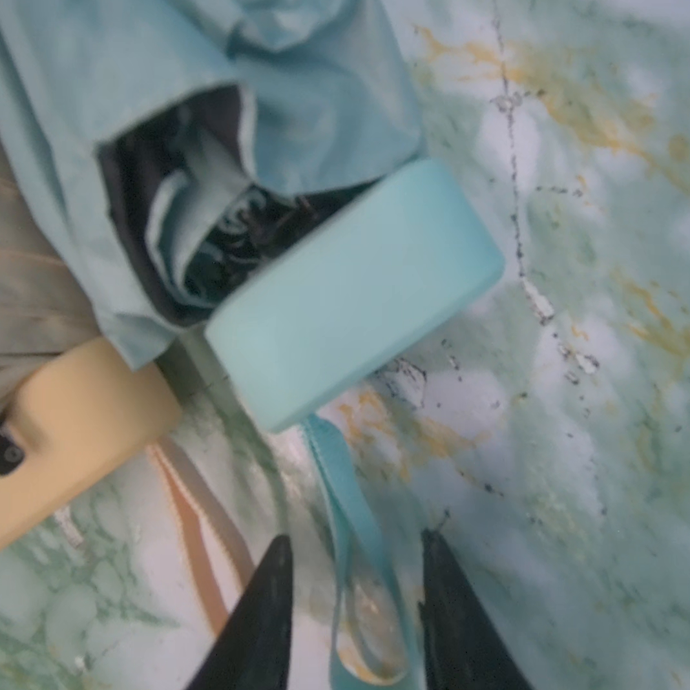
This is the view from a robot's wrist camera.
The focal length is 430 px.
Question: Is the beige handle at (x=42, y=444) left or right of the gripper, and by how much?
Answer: It's 58 millimetres left.

